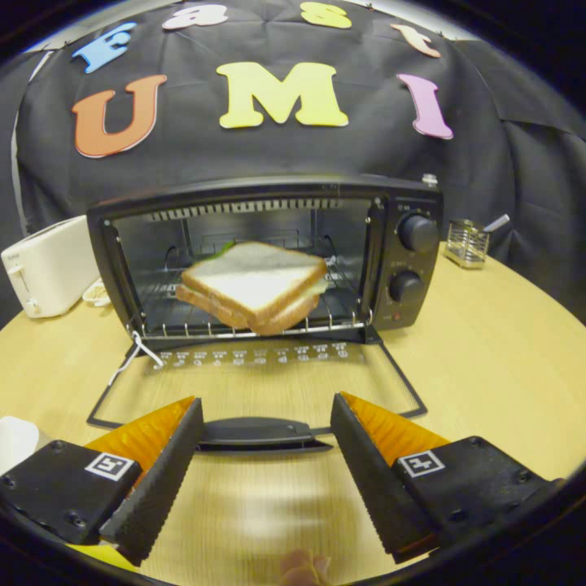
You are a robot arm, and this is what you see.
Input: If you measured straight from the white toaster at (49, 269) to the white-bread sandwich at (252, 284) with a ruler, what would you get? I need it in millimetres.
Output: About 367 mm.
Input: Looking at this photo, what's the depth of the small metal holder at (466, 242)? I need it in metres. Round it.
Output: About 0.43 m.
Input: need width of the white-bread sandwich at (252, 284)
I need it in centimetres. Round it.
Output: About 13 cm.
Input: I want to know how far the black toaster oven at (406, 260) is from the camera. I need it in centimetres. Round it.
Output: About 23 cm.
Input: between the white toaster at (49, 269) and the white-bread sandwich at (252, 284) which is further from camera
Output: The white toaster.
